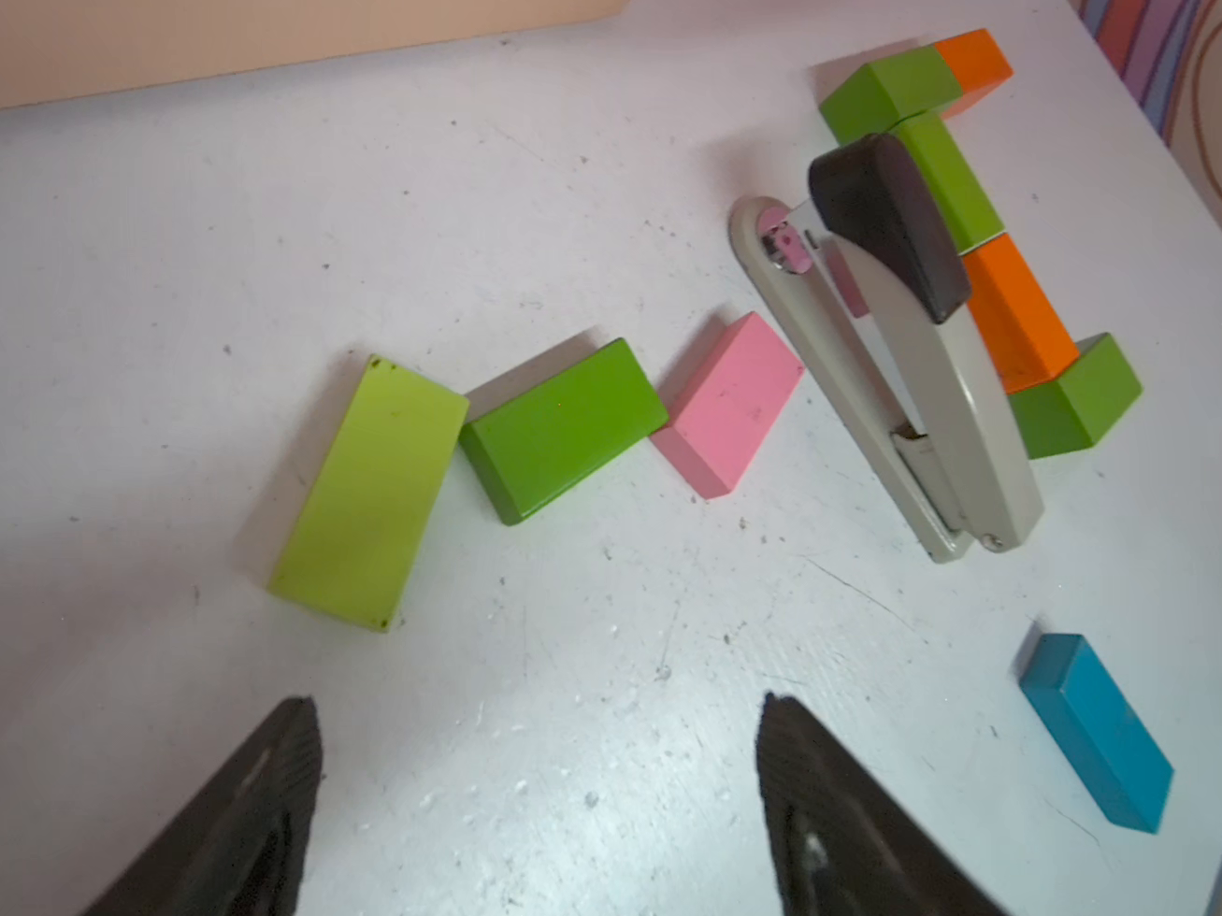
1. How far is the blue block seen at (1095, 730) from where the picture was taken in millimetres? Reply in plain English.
About 224 millimetres from the camera.
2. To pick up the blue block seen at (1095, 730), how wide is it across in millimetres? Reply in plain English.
About 30 millimetres across.
